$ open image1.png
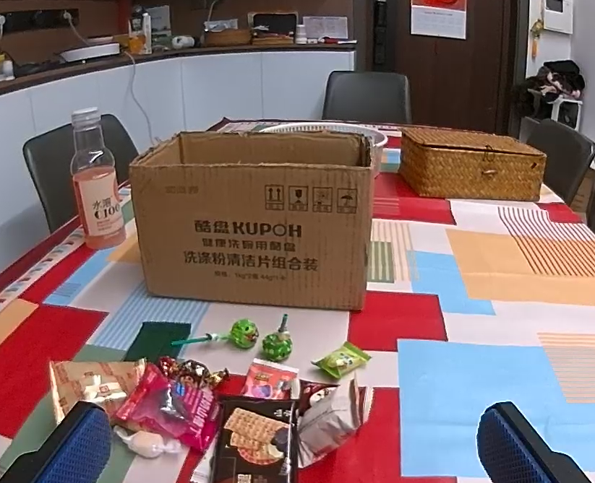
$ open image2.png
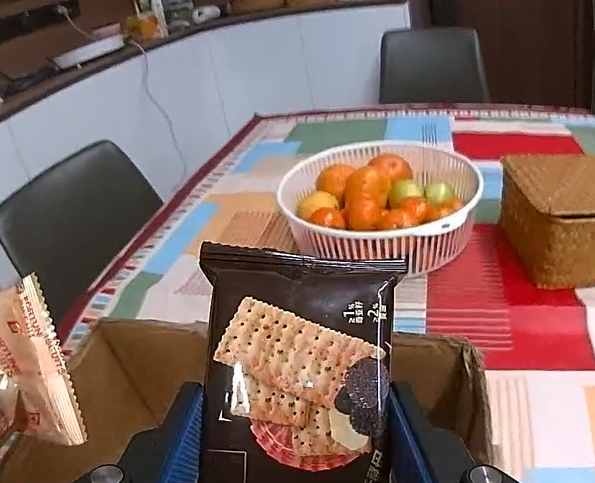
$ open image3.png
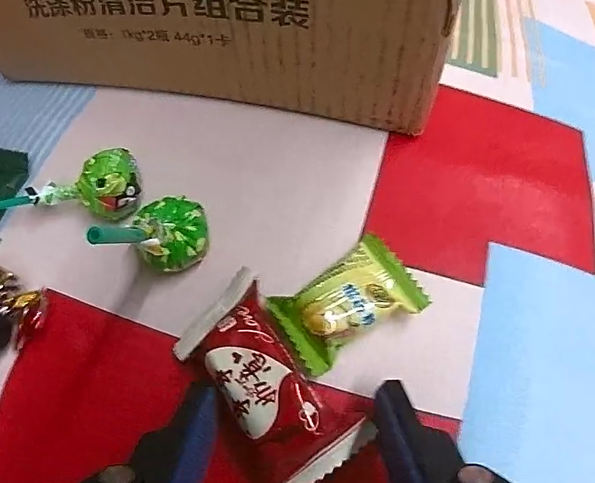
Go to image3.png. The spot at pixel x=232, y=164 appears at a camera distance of 0.174 m.
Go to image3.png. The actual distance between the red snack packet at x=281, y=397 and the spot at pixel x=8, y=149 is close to 0.167 m.
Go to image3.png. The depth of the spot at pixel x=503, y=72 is 0.208 m.
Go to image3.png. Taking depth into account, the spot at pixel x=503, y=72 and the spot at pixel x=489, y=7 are 0.076 m apart.
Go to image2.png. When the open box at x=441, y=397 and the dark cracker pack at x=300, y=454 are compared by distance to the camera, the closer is the dark cracker pack.
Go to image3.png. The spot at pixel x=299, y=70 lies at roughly 0.162 m from the camera.
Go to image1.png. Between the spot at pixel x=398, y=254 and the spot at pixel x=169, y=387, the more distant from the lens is the spot at pixel x=398, y=254.
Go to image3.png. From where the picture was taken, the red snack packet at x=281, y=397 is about 0.110 m away.
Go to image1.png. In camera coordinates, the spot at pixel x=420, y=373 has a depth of 0.362 m.
